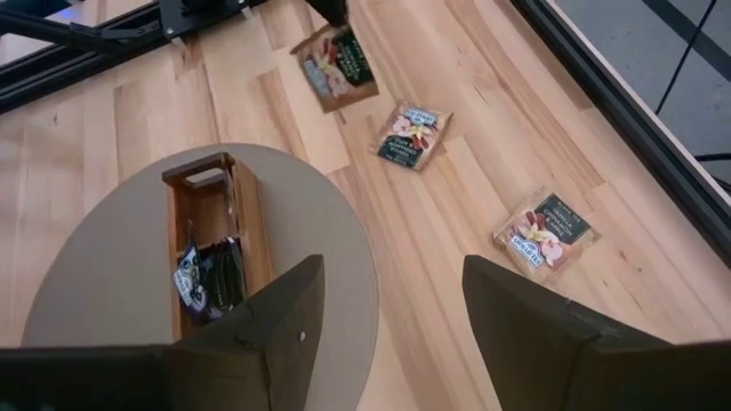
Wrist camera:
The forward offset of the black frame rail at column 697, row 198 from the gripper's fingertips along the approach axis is 19.6 cm.
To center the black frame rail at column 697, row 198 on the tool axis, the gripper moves 27.0 cm right and 4.5 cm down.
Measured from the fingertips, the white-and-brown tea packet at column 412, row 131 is 30.3 cm away.
